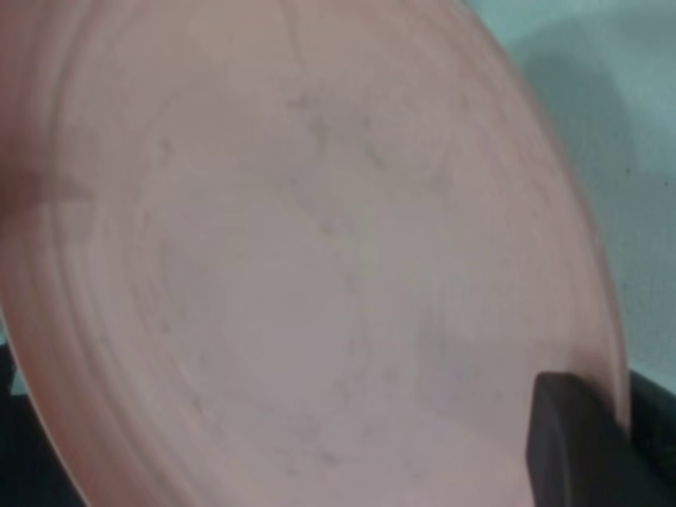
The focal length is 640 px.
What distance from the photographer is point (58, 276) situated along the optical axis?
0.715ft

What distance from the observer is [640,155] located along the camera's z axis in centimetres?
21.5

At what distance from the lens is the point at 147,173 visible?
19.5 cm

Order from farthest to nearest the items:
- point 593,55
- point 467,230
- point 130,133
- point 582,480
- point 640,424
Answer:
1. point 593,55
2. point 130,133
3. point 467,230
4. point 640,424
5. point 582,480

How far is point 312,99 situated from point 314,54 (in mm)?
11

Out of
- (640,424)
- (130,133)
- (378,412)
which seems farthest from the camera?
(130,133)

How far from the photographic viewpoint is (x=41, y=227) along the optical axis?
0.706 ft

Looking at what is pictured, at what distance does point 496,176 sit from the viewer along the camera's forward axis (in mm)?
138

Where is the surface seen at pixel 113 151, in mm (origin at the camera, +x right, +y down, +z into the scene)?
(-68, -33, 200)

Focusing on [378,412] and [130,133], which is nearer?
[378,412]

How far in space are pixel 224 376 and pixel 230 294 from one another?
2.8cm

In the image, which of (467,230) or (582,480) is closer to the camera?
(582,480)

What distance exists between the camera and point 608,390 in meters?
0.122

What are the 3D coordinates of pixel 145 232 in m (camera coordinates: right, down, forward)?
(-0.058, -0.008, 0.201)

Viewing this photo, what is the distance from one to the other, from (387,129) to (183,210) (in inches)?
2.85

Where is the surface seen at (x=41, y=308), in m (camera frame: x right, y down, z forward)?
(-0.097, 0.017, 0.216)

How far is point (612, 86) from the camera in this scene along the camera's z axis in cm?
22.4

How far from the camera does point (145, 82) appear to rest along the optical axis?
0.186m

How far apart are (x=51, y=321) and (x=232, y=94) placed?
0.104m

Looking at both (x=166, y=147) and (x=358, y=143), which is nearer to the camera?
(x=358, y=143)

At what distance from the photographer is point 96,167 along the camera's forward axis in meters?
0.205

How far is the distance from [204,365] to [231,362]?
1.2cm

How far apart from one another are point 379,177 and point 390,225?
0.47 inches
